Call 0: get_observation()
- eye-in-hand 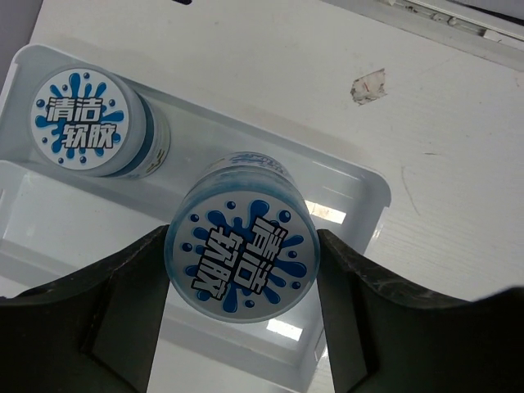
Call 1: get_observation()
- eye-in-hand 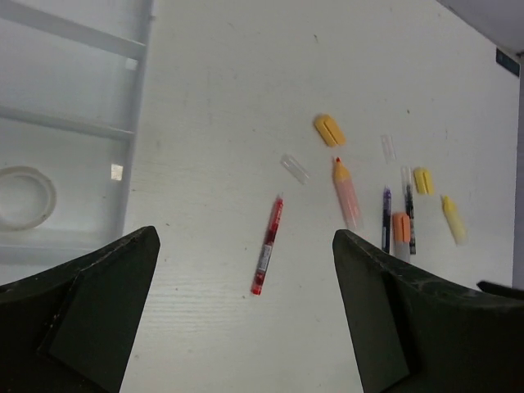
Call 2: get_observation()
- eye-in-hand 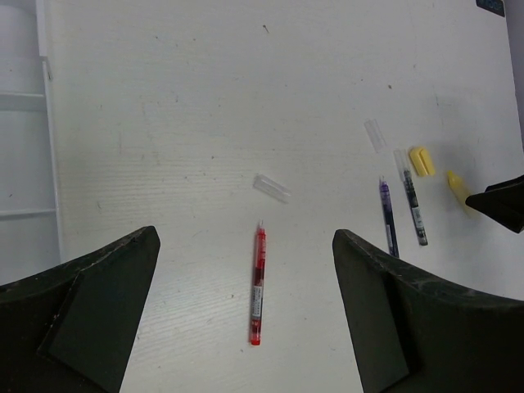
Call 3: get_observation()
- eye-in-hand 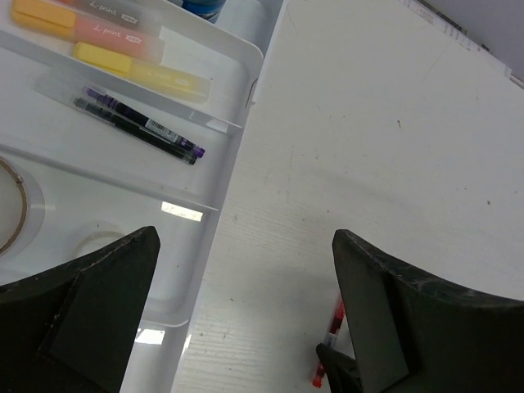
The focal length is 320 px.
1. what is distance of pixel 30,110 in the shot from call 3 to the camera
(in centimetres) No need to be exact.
26 cm
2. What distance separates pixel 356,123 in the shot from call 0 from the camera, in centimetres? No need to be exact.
25 cm
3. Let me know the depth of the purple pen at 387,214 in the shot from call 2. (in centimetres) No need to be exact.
43 cm
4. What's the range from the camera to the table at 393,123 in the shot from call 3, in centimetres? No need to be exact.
42 cm
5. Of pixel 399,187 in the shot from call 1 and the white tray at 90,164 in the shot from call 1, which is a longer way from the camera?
pixel 399,187 in the shot from call 1
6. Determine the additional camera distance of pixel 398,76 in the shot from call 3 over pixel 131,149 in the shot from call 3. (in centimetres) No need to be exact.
14 cm
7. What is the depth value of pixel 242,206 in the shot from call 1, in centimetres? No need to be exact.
37 cm
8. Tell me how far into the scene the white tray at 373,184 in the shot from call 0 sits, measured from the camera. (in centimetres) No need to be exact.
23 cm
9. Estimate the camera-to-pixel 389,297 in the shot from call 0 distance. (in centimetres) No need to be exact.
7 cm
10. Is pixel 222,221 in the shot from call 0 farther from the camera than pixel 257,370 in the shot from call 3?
nope
